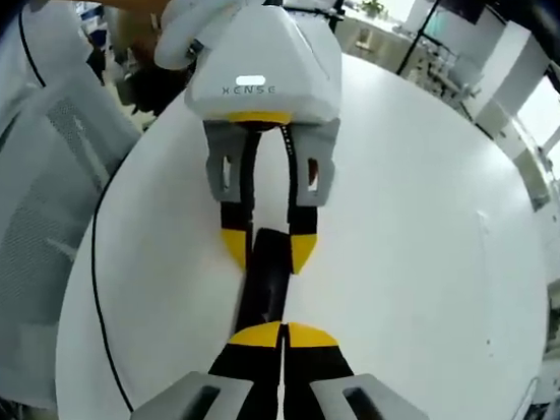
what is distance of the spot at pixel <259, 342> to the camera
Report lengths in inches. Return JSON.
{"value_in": 3.0}
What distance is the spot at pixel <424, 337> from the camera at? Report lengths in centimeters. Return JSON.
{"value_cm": 17.9}
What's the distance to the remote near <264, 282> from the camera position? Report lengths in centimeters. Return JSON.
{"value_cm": 17.5}
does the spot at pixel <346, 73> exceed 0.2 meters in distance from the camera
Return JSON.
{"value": true}
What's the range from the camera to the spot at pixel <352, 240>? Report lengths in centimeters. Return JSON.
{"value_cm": 22.2}
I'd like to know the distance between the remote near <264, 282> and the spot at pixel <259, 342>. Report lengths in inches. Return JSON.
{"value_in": 3.8}
